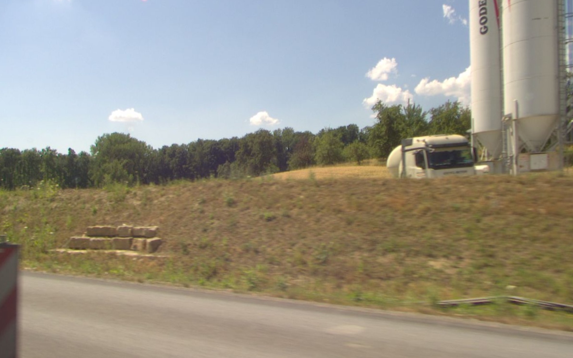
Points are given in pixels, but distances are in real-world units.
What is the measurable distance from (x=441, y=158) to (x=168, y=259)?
16.6 metres

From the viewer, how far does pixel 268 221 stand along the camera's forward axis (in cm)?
1349

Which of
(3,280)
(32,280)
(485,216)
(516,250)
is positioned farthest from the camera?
(485,216)

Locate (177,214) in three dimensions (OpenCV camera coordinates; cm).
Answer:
(-358, 111, 1513)

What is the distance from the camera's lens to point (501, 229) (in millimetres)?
10909

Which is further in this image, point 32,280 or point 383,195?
point 383,195

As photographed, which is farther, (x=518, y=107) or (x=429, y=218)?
(x=518, y=107)

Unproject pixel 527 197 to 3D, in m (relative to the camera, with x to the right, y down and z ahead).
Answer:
(5.52, 0.43, 11.59)

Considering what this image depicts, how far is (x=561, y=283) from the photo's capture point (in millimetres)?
9146

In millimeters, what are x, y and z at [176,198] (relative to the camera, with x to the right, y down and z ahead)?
(-3854, 649, 16274)

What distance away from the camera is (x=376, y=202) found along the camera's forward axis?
13.0 meters

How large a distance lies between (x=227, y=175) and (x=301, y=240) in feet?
17.2

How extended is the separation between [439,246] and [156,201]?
977 centimetres

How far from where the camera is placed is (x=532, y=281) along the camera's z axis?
30.5 ft

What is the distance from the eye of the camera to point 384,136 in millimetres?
76980

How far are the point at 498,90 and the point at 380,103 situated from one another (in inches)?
1895

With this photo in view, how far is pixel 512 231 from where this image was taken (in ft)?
35.4

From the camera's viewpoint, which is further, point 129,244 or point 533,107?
point 533,107

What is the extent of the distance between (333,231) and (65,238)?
31.5 feet

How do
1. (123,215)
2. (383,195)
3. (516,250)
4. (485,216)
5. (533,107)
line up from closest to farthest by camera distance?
1. (516,250)
2. (485,216)
3. (383,195)
4. (123,215)
5. (533,107)

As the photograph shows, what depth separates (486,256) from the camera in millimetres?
10284

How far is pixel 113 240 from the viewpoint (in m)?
15.2

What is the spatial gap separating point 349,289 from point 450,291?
193 centimetres
